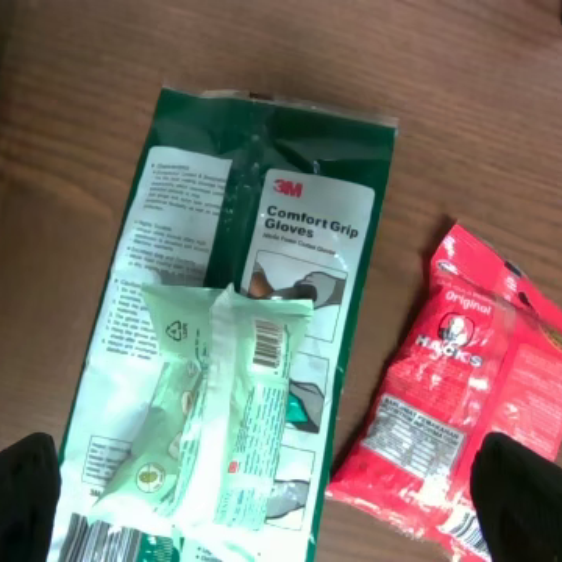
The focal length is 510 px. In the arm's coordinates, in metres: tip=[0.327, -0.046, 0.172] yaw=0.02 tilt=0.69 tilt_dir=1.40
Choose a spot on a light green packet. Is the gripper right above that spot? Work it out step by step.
Light green packet: at (189, 486)
Going straight down, the gripper lands at: (212, 423)
Gap right in the image ≈ -0.009 m
Gap up in the image ≈ -0.026 m
Image right, in the arm's axes = (cos(yaw), sin(yaw)) = (cos(0.02), sin(0.02)) = (1.000, 0.020)
Image up, in the arm's axes = (-sin(yaw), cos(yaw)) = (-0.020, 1.000)
Move = gap right × image right + gap up × image up = -0.009 × (1.000, 0.020) + (-0.026) × (-0.020, 1.000) = (-0.008, -0.026) m
New position = tip + move = (0.327, -0.046) + (-0.008, -0.026) = (0.319, -0.072) m
Length of the move = √((-0.008)² + (-0.026)²) = 0.027 m
Lined up (within 0.02 m)? 0.027 ≥ 0.02, so no
